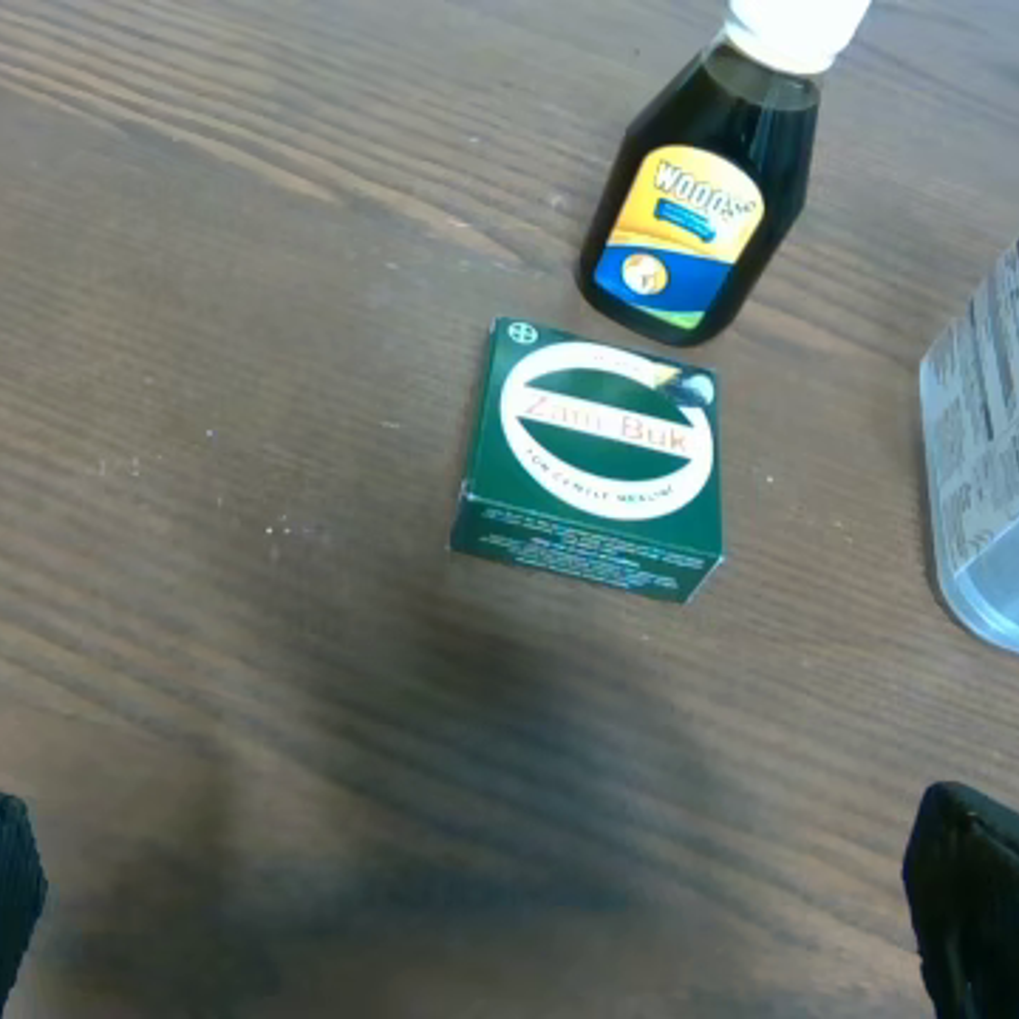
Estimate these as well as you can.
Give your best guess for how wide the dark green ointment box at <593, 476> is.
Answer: approx. 0.063 m
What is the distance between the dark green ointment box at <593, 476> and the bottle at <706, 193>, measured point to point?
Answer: approx. 0.088 m
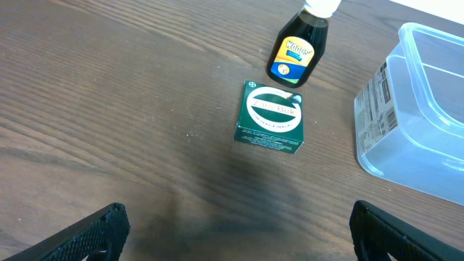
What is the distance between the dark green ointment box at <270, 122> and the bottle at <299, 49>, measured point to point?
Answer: approx. 0.090 m
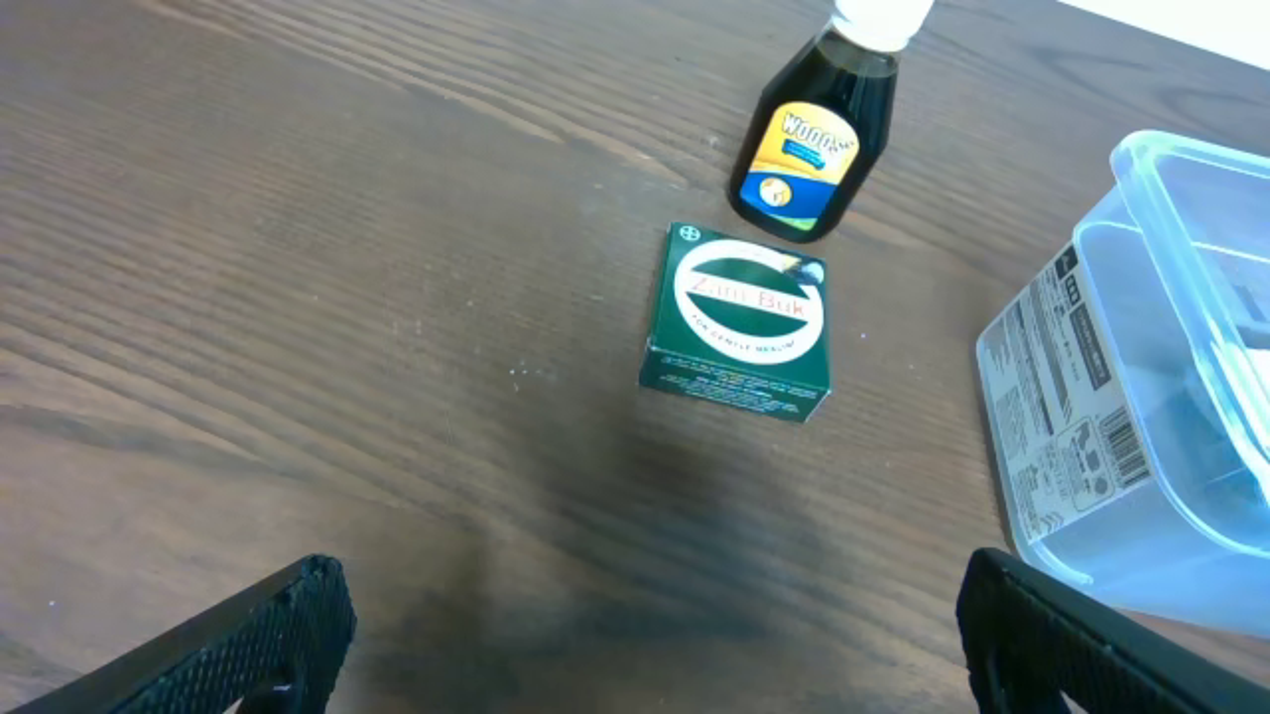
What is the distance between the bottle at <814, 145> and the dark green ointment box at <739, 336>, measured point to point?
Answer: approx. 0.088 m
